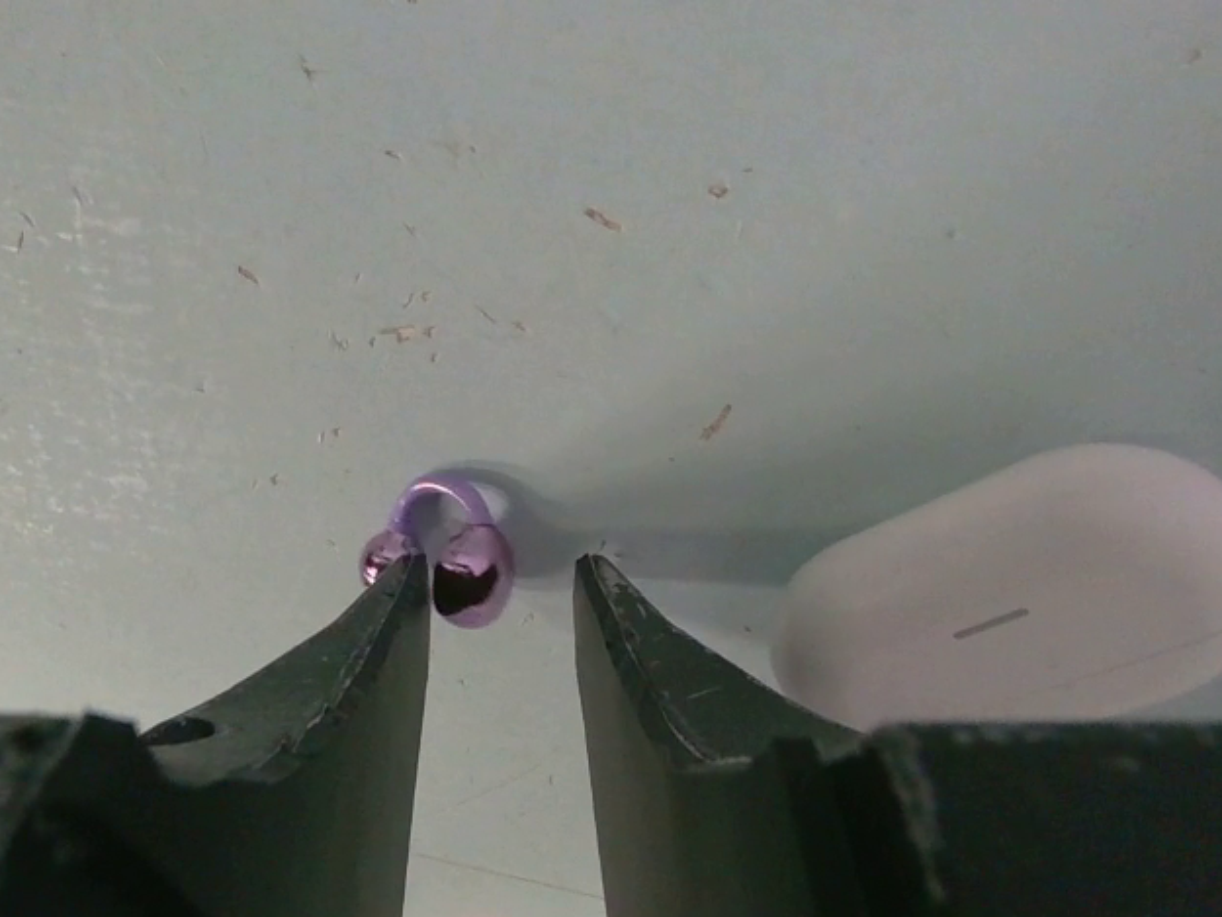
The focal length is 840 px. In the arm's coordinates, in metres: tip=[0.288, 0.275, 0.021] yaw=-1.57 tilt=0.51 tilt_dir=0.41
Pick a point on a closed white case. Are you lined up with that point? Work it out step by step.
Closed white case: at (1029, 585)
Where the gripper would land: (506, 557)
Error right in the image ~ 0.077 m
Error up in the image ~ 0.017 m, ignoring height (the point only appears below the landing spot because of the viewpoint)
Image right, in the arm's axes = (cos(yaw), sin(yaw)) = (cos(-1.57), sin(-1.57)) = (0.001, -1.000)
Image up, in the arm's axes = (-sin(yaw), cos(yaw)) = (1.000, 0.001)
Move = error right * image right + error up * image up = 0.077 * (0.001, -1.000) + 0.017 * (1.000, 0.001) = (0.017, -0.077) m
Goal = tip + move = (0.288, 0.275) + (0.017, -0.077) = (0.305, 0.198) m
Length of the move = sqrt(0.017**2 + (-0.077)**2) = 0.079 m
Lined up (within 0.02 m)? 0.079 >= 0.02, so no
